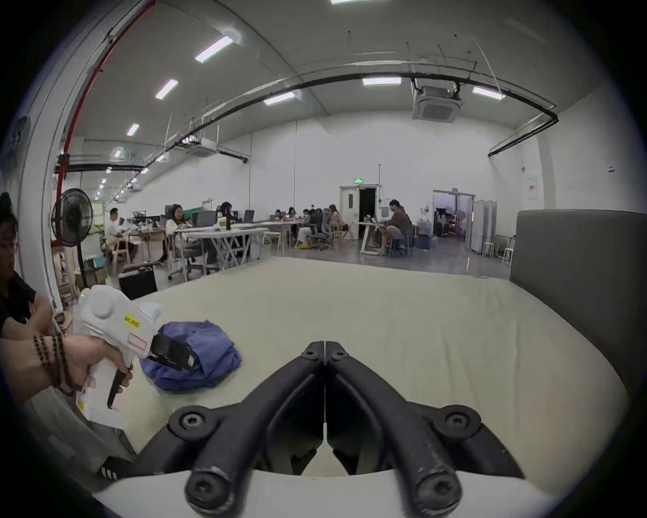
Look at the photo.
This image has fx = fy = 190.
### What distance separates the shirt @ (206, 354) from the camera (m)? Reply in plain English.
The shirt @ (206, 354) has a depth from the camera of 0.322 meters.

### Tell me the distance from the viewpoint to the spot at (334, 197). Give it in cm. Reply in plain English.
The spot at (334, 197) is at a depth of 713.8 centimeters.

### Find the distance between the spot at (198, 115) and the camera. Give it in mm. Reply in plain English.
The range from the camera to the spot at (198, 115) is 4595 millimeters.

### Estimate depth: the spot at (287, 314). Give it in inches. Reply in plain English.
Measured from the camera, the spot at (287, 314) is 25.9 inches away.

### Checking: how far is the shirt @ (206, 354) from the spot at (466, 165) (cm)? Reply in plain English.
In the real scene, the shirt @ (206, 354) and the spot at (466, 165) are separated by 826.4 centimeters, point to point.

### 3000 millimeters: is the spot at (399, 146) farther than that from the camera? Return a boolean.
True

